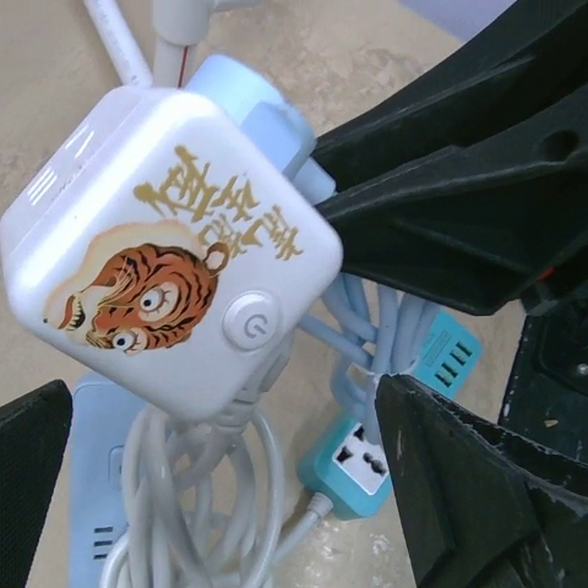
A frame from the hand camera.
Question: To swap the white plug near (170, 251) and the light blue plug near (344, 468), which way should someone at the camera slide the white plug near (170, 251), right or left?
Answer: right

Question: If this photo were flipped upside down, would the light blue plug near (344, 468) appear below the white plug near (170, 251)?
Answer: no

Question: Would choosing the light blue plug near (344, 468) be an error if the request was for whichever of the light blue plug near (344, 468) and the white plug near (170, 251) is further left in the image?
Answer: yes

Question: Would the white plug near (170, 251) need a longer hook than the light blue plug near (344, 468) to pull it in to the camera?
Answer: no

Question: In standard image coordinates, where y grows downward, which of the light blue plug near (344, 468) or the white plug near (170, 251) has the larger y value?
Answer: the light blue plug

